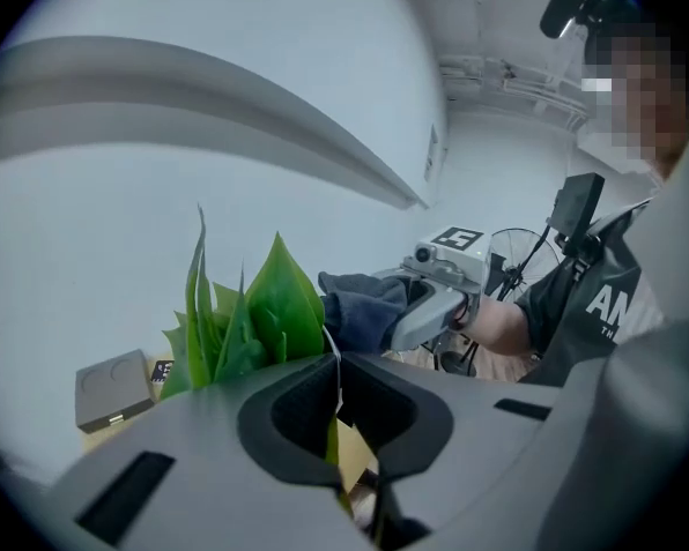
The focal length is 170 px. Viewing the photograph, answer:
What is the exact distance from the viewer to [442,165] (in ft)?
6.70

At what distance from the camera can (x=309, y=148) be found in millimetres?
572

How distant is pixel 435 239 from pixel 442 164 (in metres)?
2.69

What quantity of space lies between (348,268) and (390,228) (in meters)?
0.68

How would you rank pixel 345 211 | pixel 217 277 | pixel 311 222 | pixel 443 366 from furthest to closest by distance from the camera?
pixel 443 366 → pixel 345 211 → pixel 311 222 → pixel 217 277

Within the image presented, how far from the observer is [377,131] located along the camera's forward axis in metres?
0.61

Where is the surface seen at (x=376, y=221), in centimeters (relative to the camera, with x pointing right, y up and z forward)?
(24.5, 41.6, 128.7)

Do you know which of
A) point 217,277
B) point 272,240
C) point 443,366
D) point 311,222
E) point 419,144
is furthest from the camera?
point 443,366

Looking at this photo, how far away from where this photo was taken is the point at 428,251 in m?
0.20

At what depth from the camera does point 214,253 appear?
0.45 meters

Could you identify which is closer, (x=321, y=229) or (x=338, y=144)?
(x=338, y=144)

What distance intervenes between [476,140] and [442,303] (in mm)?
3011

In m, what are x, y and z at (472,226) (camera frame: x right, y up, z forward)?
(1.676, 0.624, 1.957)

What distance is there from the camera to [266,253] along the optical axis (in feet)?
2.02

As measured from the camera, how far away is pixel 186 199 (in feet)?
1.07

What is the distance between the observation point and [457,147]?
188.2 centimetres

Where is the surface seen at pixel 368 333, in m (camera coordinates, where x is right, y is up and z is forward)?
(0.017, -0.042, 0.124)

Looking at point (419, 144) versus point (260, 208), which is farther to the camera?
point (419, 144)

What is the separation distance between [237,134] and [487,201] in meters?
2.64

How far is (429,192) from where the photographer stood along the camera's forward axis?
182.0 cm

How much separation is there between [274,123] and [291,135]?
81 mm

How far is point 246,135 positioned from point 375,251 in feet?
4.11

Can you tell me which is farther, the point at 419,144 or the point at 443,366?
the point at 443,366
